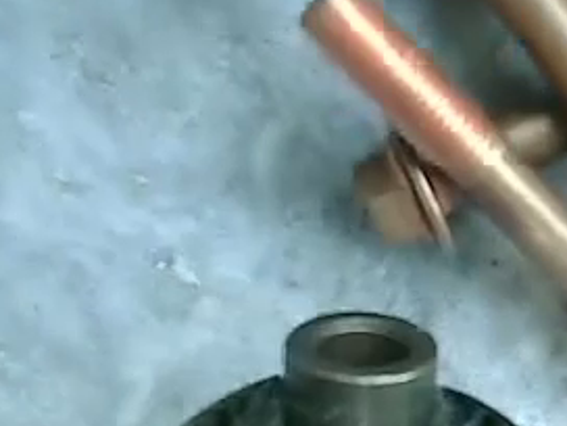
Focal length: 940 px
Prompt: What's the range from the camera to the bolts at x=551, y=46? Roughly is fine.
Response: ~0.12 m

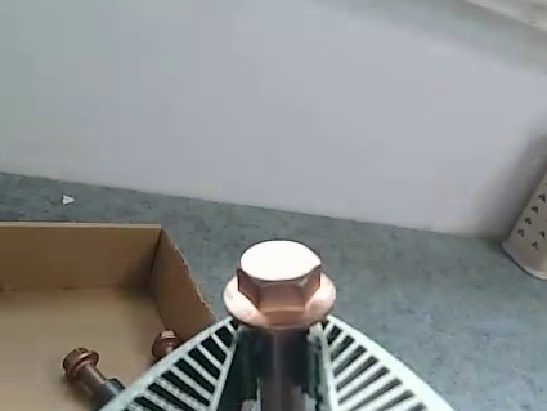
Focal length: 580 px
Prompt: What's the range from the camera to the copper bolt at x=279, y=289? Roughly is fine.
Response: ~0.11 m

